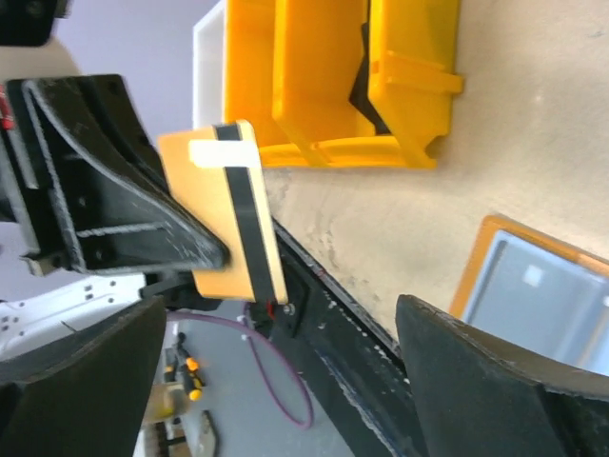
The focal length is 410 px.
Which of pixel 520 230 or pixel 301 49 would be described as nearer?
pixel 520 230

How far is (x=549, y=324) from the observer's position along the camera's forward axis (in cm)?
23.0

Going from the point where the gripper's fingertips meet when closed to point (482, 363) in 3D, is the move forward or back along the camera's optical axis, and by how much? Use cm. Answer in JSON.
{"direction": "back", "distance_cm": 6.1}

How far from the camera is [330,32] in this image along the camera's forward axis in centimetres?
34.7

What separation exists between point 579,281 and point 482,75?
0.452ft

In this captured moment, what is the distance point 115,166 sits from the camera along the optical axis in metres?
0.197

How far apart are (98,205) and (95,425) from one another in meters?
0.145

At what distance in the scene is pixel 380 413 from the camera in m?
0.354

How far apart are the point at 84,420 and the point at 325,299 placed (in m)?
0.347

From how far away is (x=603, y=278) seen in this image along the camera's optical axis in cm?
21.2

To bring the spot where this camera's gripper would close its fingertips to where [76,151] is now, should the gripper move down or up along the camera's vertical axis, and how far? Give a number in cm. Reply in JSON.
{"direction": "up", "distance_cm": 6.7}

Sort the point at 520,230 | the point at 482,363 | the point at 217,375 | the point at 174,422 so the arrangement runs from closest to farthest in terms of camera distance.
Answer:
the point at 482,363 < the point at 520,230 < the point at 217,375 < the point at 174,422

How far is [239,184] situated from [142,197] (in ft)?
0.168

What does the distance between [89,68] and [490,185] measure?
0.564 metres

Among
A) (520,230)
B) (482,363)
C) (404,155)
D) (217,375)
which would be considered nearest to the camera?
(482,363)

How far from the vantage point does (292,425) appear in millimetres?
487

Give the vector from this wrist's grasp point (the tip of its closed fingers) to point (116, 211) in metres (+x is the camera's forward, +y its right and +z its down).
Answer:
(0.060, -0.088, -0.037)

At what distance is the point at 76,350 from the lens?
0.086 meters

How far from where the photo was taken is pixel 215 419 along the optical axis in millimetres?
731

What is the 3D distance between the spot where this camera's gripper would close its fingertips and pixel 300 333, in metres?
0.331

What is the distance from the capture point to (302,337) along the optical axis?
1.508ft

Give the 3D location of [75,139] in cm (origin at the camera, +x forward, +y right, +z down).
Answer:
(18.8, -10.8, -4.2)

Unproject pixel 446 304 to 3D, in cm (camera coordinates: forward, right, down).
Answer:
(29.9, 10.1, 5.4)

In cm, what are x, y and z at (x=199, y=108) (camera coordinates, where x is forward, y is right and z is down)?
(52.7, -13.6, -15.5)

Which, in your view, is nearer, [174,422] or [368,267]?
[368,267]

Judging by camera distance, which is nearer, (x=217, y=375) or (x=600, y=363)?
(x=600, y=363)

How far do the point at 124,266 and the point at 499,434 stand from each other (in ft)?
0.612
